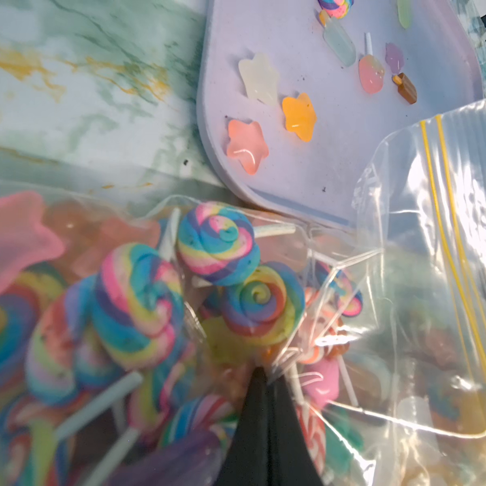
Operator: The lilac plastic tray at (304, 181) — how much sideways and how much up or down to line up?
[A] left 2.2 centimeters and up 4.5 centimeters
[B] right 2.2 centimeters and up 4.5 centimeters
[C] right 2.2 centimeters and down 4.5 centimeters
[D] left 2.2 centimeters and down 4.5 centimeters
Robot: B
Operator: In the approach direction, what's the distance between the fingertips and the lilac plastic tray?
[A] 7.3 centimeters
[B] 27.0 centimeters
[C] 14.1 centimeters
Robot: A
